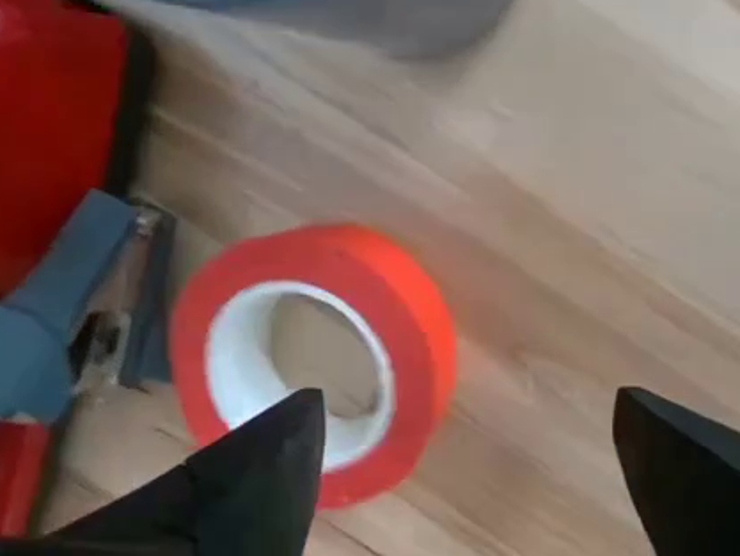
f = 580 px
Listing them left to right as the camera sees them, which should I name first, the small blue-grey staple remover at (x=32, y=329) or the red tape roll at (x=318, y=361)?

the small blue-grey staple remover

If the image were wrongly displayed as its mirror image, which way would one look from the red tape roll at (x=318, y=361) to find the small blue-grey staple remover at (x=32, y=329), left or right?

right

